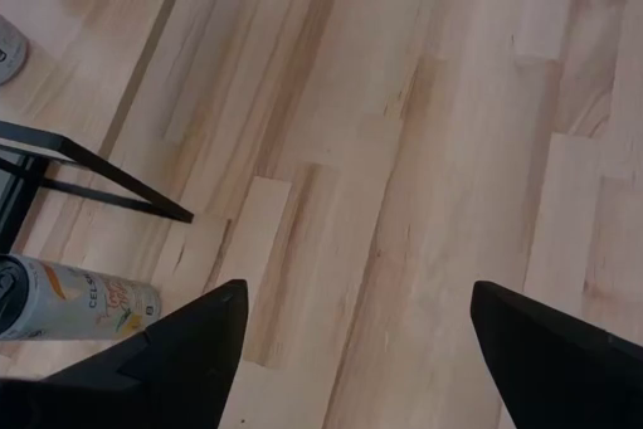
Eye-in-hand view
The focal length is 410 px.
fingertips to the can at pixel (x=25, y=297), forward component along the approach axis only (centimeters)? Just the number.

13.0

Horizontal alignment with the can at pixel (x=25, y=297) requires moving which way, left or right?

left

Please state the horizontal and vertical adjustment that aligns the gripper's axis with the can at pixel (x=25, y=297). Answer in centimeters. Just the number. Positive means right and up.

-20.3, -7.3

